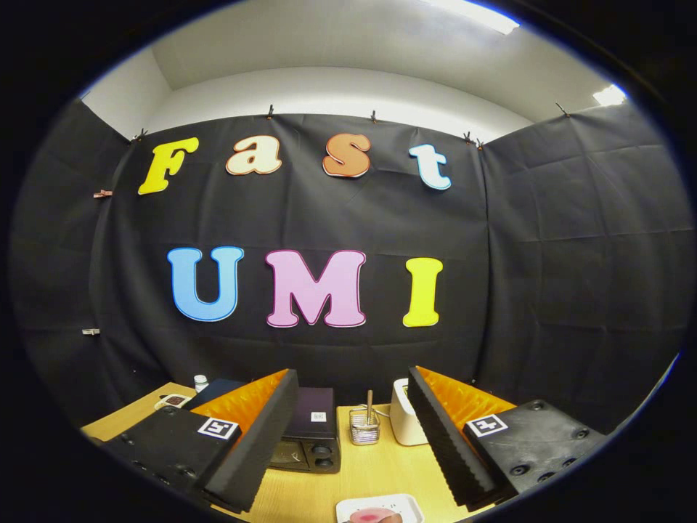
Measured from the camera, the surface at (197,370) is 72 cm away.
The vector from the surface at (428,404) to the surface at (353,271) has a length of 78 cm.
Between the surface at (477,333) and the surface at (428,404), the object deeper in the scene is the surface at (477,333).
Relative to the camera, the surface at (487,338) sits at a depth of 90 cm.
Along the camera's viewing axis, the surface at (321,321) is 83 cm out.
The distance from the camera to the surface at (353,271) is 87 cm.
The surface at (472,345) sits 90 cm from the camera.
